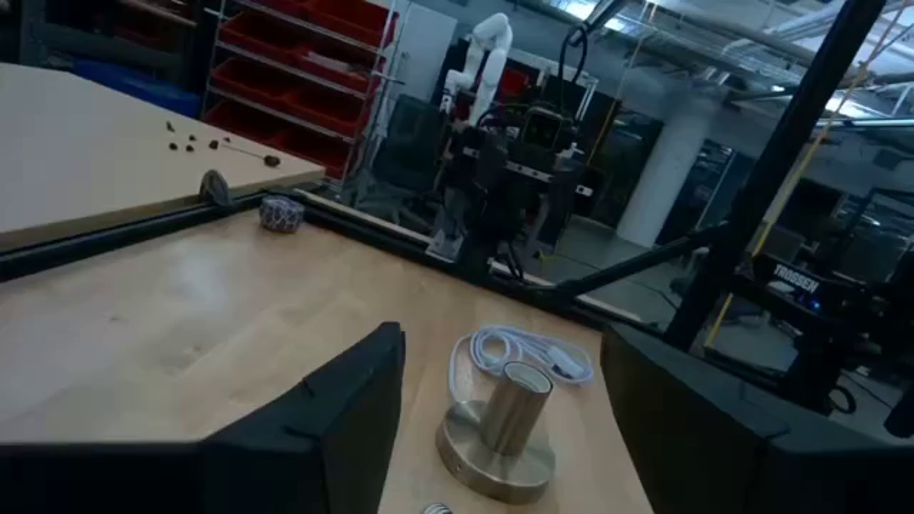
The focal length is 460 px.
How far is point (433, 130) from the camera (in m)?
3.761
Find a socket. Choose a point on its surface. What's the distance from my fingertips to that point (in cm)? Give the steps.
Where the fingertips would meet: pixel (503, 342), depth ≈ 11.0 cm
Socket: pixel (503, 429), depth ≈ 35.1 cm
Forward = object depth - fingertip depth = 35.1 - 11.0 = 24.1 cm
Right of the fingertips ≈ 2.3 cm
Down from the fingertips ≈ 10.9 cm
Total distance = √(forward² + right² + down²) = √(24.1² + 2.3² + 10.9²) = 26.6 cm
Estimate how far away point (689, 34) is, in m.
4.965
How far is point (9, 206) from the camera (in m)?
0.472
